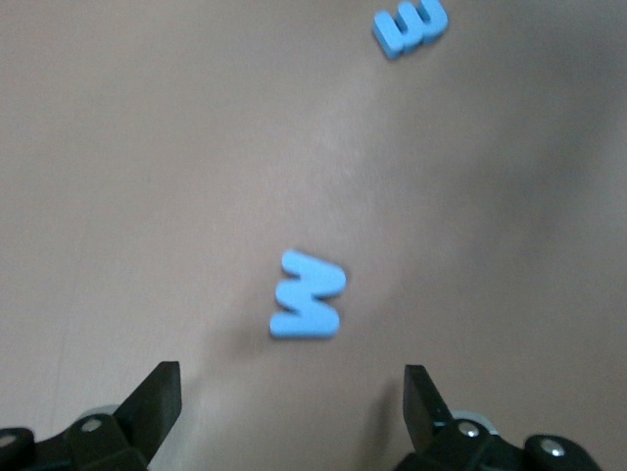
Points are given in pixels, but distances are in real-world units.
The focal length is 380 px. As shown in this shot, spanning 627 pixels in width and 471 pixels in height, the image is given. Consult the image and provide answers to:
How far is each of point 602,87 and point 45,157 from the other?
29.7 cm

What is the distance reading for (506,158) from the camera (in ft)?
0.64

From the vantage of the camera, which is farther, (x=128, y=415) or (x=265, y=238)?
(x=265, y=238)

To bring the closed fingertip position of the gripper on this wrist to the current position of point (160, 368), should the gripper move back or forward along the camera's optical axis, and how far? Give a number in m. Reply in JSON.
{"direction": "back", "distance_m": 0.025}

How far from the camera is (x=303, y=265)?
7.09 inches

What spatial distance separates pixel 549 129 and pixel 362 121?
0.10 meters

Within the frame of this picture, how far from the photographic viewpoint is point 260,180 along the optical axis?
19.5 centimetres

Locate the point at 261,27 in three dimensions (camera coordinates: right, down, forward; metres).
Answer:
(-0.031, -0.118, 0.210)

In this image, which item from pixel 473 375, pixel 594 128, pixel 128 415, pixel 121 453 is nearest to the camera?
pixel 121 453

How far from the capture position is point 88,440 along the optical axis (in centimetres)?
9.8

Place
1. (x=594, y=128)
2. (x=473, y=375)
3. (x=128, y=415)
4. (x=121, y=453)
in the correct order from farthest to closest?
(x=594, y=128), (x=473, y=375), (x=128, y=415), (x=121, y=453)

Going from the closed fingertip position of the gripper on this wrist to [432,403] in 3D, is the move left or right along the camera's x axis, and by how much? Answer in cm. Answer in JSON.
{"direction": "right", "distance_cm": 4.7}

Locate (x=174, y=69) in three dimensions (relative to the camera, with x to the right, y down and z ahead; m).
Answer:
(-0.078, -0.093, 0.206)

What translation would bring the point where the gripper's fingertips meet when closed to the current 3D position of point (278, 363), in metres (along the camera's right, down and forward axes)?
(-0.007, -0.004, 0.014)

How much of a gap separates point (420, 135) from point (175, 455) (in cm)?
19.5

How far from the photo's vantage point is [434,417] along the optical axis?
0.376ft

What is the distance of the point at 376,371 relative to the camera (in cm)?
17.7

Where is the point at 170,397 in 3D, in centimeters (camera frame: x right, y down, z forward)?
(-5.5, 5.9, 14.1)

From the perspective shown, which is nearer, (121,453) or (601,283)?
(121,453)

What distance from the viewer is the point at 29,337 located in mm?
181

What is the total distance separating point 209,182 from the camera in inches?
7.67

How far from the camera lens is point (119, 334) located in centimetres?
18.1

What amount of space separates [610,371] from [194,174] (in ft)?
0.73

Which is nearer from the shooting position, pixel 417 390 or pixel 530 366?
pixel 417 390

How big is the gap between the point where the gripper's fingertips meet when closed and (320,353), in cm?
2.1

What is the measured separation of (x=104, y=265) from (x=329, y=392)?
126 mm

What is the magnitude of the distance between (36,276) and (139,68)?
121 millimetres
